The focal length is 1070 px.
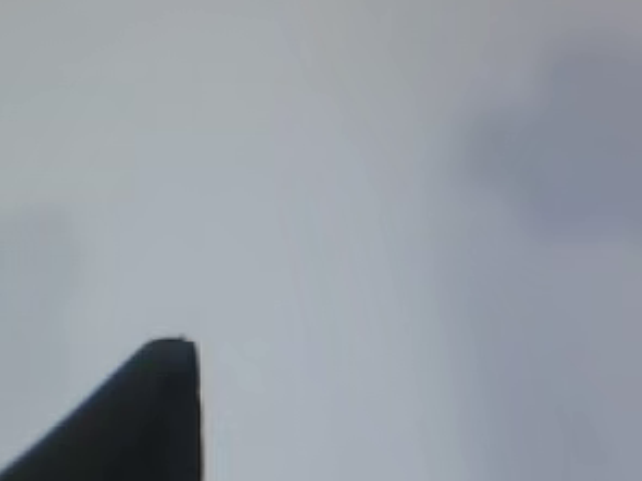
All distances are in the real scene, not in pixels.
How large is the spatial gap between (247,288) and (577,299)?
10.9 cm

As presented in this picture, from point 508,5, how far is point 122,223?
0.15m

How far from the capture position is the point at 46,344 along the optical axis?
35.6cm

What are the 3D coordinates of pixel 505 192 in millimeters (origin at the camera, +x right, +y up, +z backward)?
(62, 16, -358)

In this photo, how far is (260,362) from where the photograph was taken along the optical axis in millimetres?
352

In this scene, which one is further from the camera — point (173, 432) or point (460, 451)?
point (460, 451)

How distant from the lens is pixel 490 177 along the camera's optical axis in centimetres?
35.9

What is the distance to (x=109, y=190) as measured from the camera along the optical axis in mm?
364

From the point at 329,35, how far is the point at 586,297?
0.12 m

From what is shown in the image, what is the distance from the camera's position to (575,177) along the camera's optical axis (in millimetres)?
358

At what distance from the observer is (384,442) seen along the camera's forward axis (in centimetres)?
34.6

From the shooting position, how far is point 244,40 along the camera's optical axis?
1.217ft

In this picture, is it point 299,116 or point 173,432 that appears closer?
point 173,432

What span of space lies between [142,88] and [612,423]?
19.1 centimetres

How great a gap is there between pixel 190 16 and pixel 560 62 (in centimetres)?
13.1

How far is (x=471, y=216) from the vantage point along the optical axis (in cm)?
35.7

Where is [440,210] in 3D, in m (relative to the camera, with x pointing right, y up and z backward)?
(0.040, 0.010, -0.358)

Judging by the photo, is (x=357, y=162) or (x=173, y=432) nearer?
(x=173, y=432)

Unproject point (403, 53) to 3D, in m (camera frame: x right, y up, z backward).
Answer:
(0.029, 0.065, -0.368)

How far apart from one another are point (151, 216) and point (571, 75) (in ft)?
0.50

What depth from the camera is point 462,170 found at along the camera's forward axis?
360 millimetres
